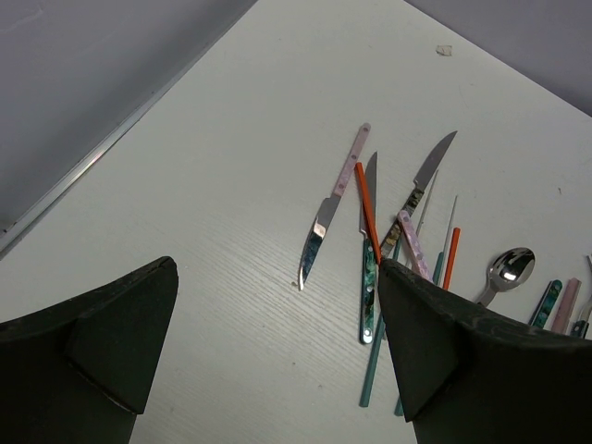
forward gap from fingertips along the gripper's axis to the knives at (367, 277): 5.0 in
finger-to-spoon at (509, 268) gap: 15.0 in
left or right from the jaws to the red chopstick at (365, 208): right
